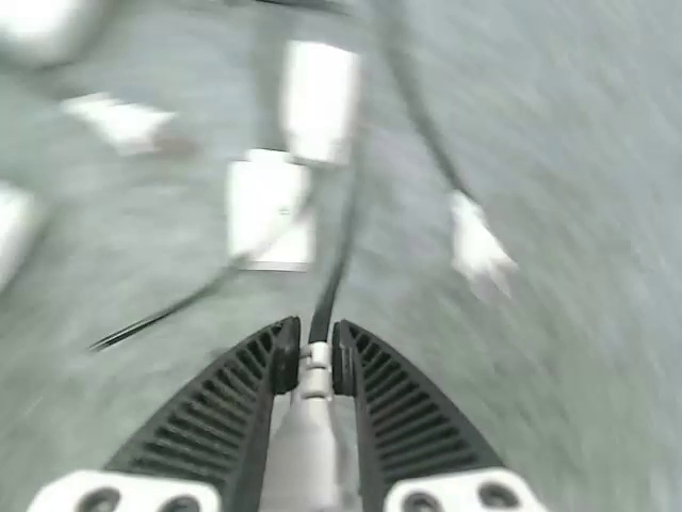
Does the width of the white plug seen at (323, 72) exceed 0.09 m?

No.

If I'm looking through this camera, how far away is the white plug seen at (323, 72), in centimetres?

25.9

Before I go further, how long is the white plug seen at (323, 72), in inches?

2.6

